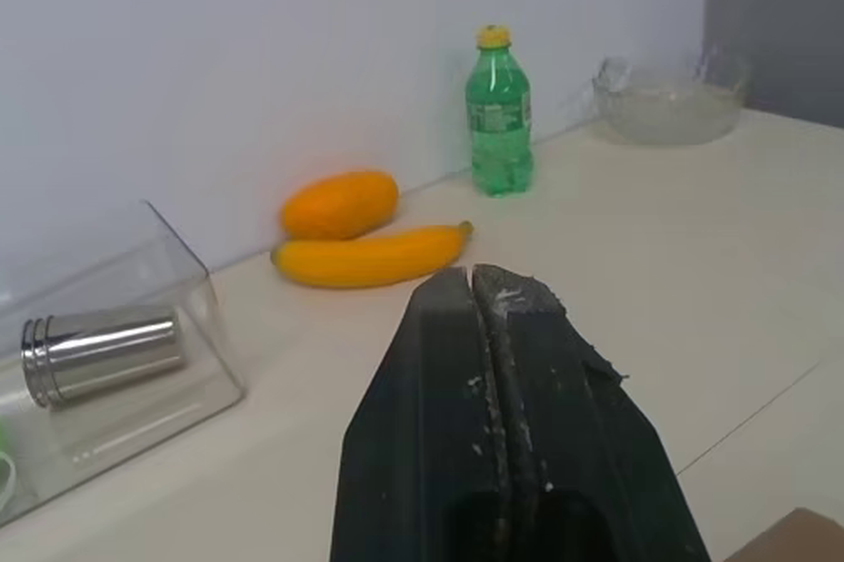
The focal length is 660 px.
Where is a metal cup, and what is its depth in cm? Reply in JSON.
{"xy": [79, 357], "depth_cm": 44.9}
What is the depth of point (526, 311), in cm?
7.7
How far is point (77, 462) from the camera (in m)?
0.409
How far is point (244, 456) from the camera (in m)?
0.400
